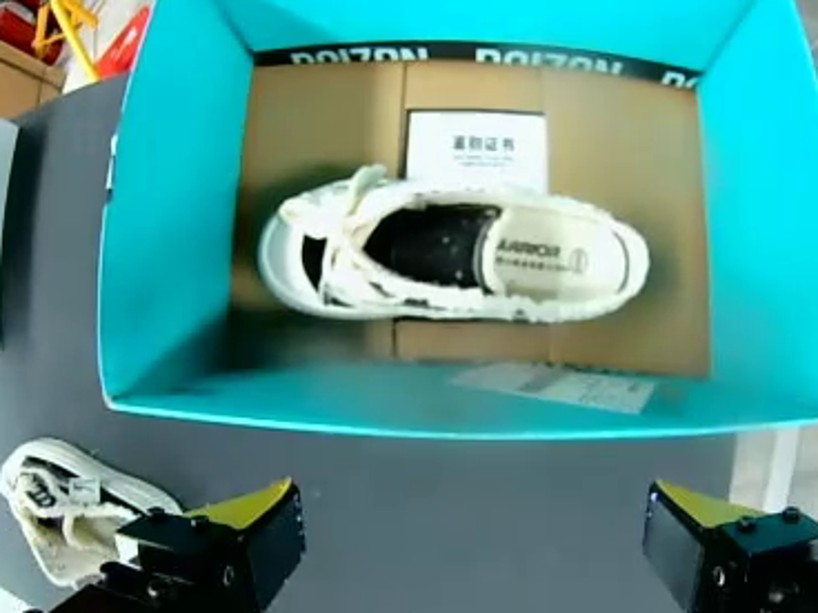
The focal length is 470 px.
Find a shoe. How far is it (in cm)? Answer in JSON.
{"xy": [370, 245], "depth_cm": 28.4}
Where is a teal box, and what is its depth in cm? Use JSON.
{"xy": [241, 1], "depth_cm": 24.6}
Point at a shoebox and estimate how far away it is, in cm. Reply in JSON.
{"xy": [276, 83], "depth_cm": 33.5}
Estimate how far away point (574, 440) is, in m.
0.352
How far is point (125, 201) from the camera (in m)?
0.202
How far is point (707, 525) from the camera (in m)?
0.085
